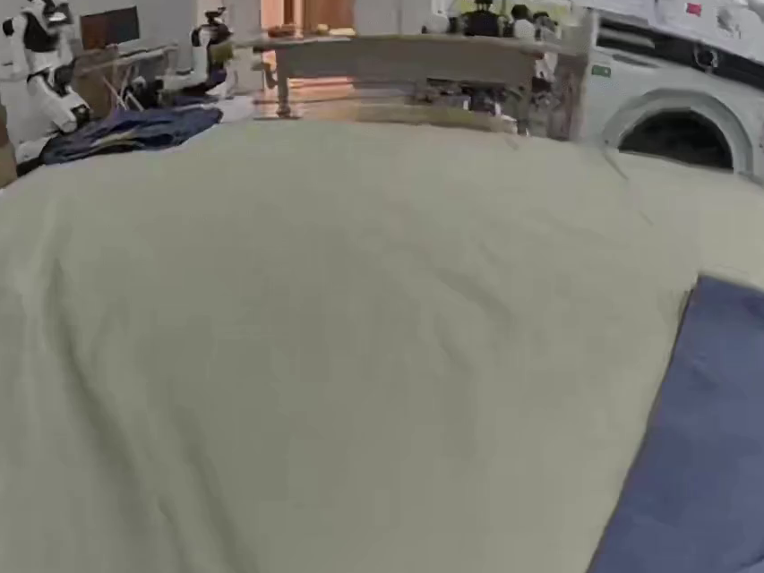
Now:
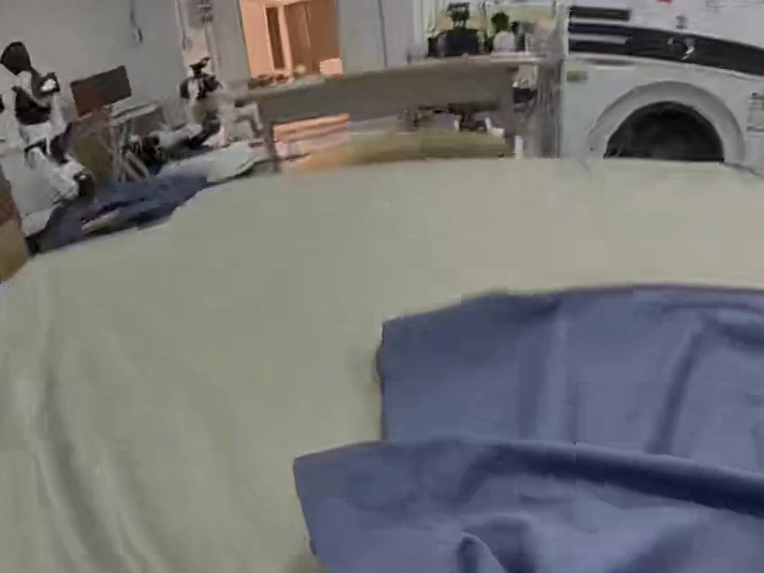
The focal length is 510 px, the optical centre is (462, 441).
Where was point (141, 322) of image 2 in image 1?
[150, 235]
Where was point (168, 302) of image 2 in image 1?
[181, 219]
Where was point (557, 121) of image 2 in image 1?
[570, 113]
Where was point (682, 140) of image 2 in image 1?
[692, 148]
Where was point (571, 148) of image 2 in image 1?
[587, 139]
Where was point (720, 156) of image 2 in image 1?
[731, 168]
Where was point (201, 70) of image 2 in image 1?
[216, 18]
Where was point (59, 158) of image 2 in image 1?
[60, 90]
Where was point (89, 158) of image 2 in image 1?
[89, 94]
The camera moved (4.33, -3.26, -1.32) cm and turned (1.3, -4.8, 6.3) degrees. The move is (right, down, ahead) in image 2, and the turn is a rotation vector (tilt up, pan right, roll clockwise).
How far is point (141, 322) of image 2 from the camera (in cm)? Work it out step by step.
In image 1: (150, 235)
Lens distortion: too large to triangulate
Depth by eye ≈ 42.7 cm
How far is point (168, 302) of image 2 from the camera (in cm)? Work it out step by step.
In image 1: (181, 219)
Lens distortion: too large to triangulate
Depth by eye ≈ 45.5 cm
